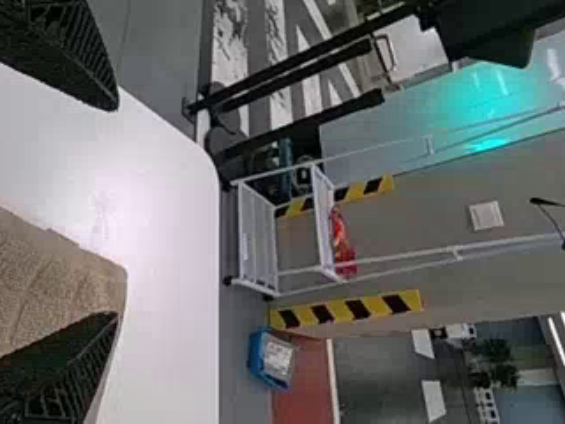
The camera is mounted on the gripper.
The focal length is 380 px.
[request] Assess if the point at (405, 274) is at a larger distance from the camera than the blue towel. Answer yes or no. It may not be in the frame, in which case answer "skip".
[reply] skip
[request] towel visible? Answer yes or no.
[reply] Yes
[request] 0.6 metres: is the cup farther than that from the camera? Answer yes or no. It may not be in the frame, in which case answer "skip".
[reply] skip
